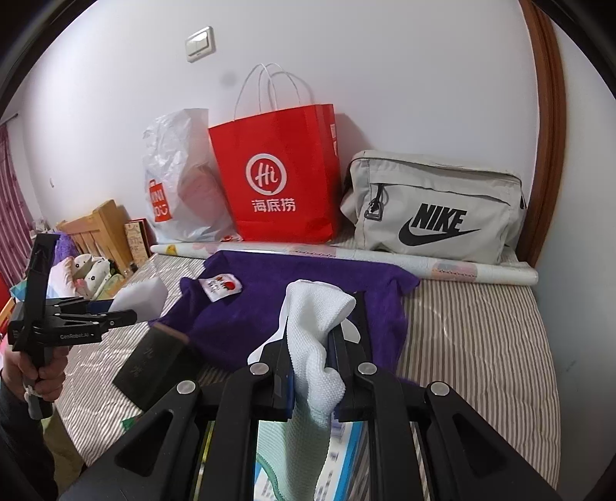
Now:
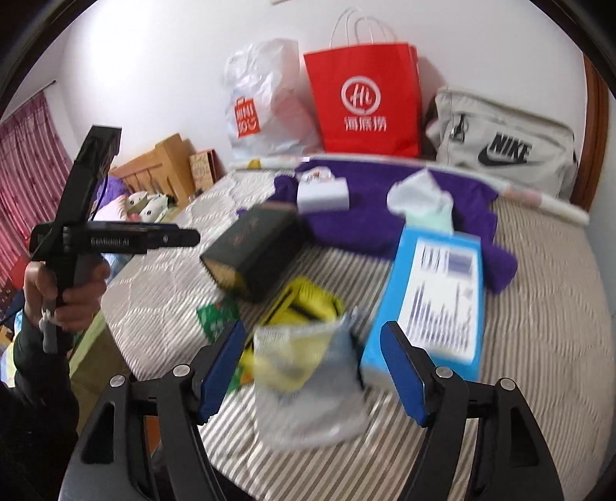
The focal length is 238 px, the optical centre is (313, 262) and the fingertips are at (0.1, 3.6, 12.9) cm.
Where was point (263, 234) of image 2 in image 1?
[158, 364]
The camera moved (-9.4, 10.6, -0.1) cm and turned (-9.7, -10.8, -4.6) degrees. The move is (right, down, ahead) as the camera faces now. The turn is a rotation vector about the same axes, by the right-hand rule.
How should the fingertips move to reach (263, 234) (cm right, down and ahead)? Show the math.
In image 1: (158, 364)
Lens distortion: too large to triangulate
Estimated depth ≈ 27.1 cm
Right of the camera = (x - centre x) · depth / focal length = (263 - 313) · 27.1 / 238 = -5.7 cm
Down from the camera = (y - centre y) · depth / focal length = (234 - 262) · 27.1 / 238 = -3.2 cm
From the fingertips = (right, down, depth) - fingertips = (-5.7, -3.2, 27.1) - (0.1, 3.6, 12.9) = (-5.8, -6.8, 14.2) cm
Would closing now pinch that exact spot? no
